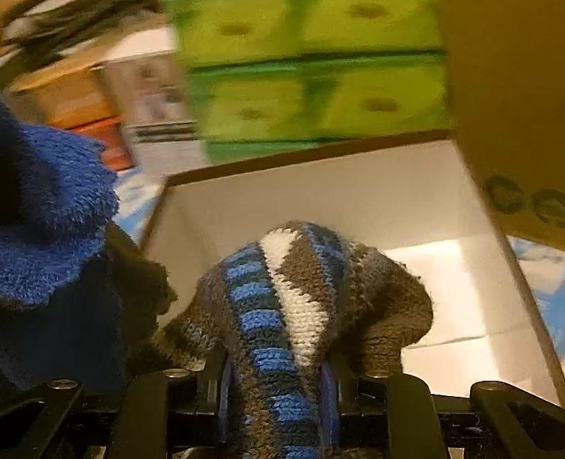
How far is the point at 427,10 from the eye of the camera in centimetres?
38.5

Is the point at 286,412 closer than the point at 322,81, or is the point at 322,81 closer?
the point at 286,412

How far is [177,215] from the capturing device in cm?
42.5

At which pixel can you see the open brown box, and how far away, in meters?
(346, 205), 0.433 meters

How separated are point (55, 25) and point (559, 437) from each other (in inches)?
56.04

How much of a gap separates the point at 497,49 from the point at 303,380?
328 millimetres

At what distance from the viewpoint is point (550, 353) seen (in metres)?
0.226

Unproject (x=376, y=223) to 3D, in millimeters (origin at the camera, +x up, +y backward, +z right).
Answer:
(5, -444, 81)

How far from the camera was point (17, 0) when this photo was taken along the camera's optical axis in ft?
4.656

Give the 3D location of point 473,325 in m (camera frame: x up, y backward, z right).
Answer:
(-0.074, -0.378, 0.148)

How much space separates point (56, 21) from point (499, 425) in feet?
4.699

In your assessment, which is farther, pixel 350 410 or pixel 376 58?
pixel 376 58

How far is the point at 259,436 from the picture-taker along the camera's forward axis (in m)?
0.105

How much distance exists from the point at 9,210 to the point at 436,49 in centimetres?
37.7

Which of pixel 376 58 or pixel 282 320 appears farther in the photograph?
pixel 376 58

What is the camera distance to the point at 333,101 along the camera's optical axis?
465 millimetres

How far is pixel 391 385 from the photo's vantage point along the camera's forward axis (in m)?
0.090

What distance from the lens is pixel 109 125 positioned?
2.225 ft
